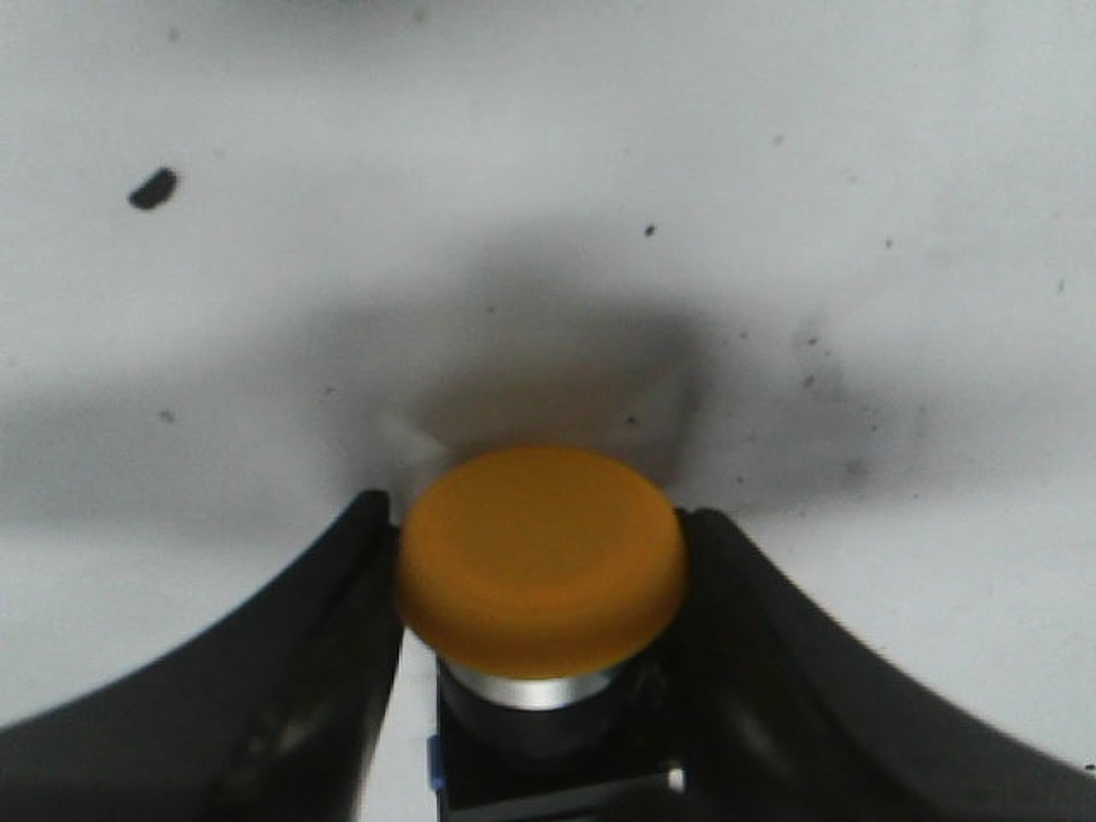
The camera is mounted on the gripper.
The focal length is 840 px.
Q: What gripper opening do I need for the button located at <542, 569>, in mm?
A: 36 millimeters
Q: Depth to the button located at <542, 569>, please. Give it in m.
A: 0.100 meters
